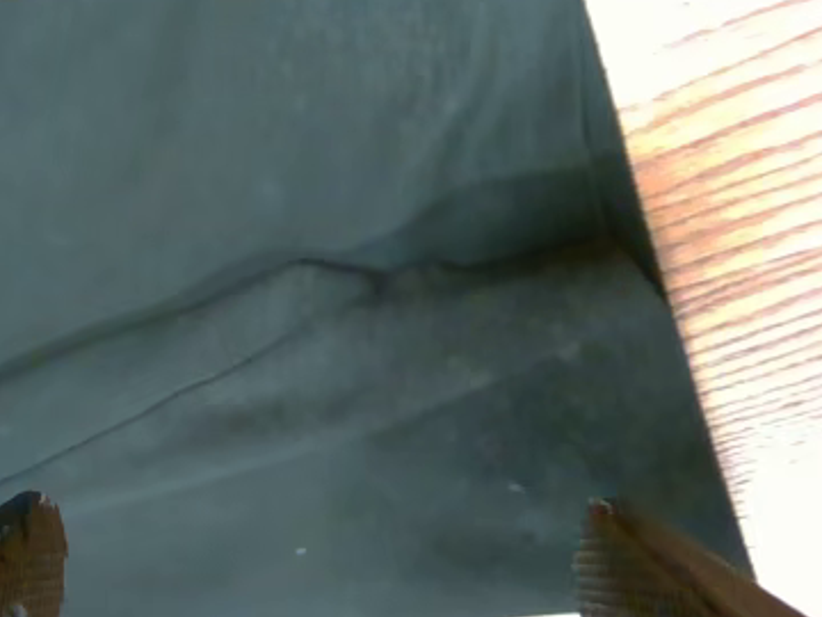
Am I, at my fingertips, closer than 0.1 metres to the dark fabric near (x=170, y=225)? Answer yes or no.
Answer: no
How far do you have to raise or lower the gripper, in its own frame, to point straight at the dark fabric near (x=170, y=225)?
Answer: down by 0.023 metres
